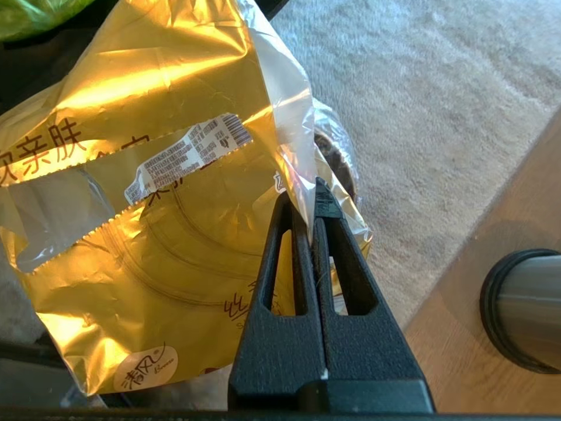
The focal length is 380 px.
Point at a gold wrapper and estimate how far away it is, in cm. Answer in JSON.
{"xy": [145, 193], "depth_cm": 12.6}
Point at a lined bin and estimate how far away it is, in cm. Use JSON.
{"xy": [335, 155], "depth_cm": 44.2}
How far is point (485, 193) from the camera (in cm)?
75.4
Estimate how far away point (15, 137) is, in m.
0.11
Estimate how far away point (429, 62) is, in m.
0.80
